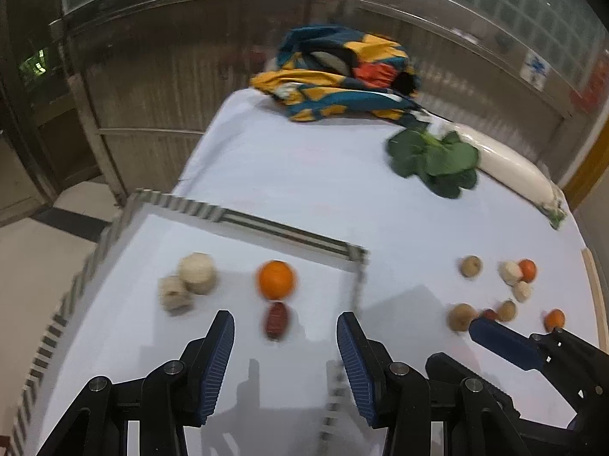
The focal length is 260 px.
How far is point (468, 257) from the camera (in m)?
0.237
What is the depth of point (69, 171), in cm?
129.0
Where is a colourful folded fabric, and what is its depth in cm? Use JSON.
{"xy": [339, 80], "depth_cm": 34.7}
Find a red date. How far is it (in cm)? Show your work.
Location: (276, 319)
Opposite edges: (273, 340), (279, 301)
Size in the image = sqrt((279 - 273)^2 + (340 - 301)^2) = 39 px
True size ≈ 3.1 cm
Depth = focal length * true size / size in the image = 260 * 3.1 / 39 = 20.7 cm
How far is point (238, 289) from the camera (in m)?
0.220
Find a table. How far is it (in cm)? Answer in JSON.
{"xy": [309, 165], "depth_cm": 31.5}
